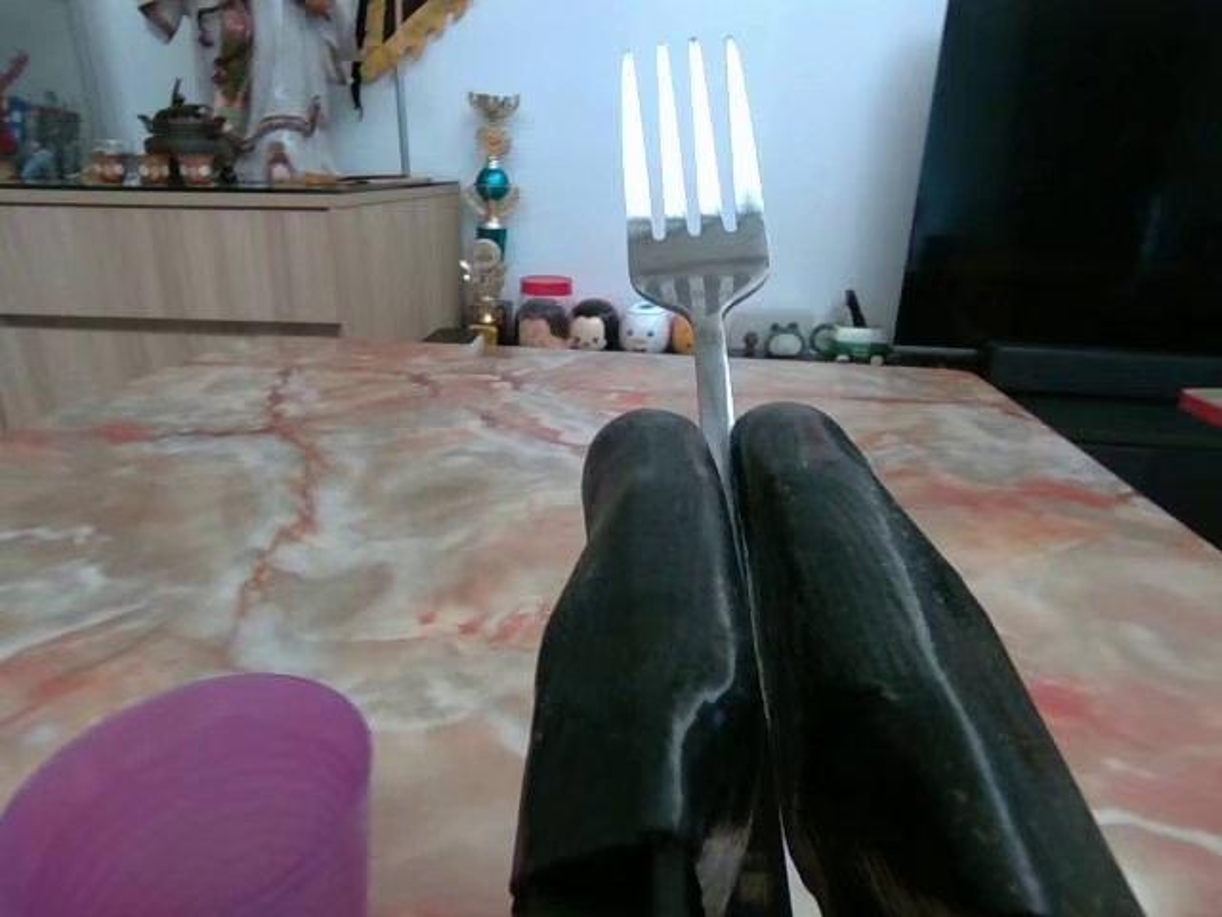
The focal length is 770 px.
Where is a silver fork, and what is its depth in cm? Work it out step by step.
Pixel: (697, 276)
Opposite edges: (631, 271), (768, 257)
Size in the image = √((768 − 631)² + (271 − 257)²) = 138 px
True size ≈ 2.2 cm
Distance = focal length × true size ÷ size in the image = 770 × 2.2 ÷ 138 = 12.3 cm
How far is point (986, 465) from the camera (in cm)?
59.2
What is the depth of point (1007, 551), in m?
0.46
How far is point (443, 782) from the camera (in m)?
0.28
